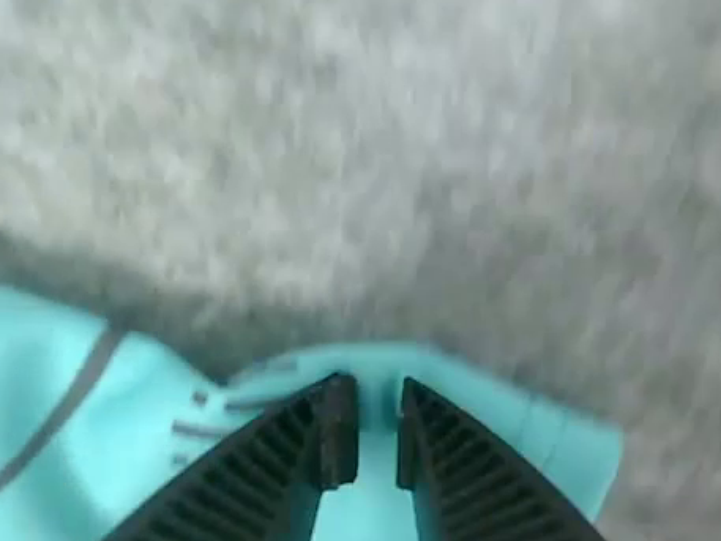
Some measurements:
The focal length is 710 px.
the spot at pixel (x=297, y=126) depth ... 12.1 cm
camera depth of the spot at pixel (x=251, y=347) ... 13.0 cm
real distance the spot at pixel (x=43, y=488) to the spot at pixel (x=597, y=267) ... 10.4 cm
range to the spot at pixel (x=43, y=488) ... 12.5 cm
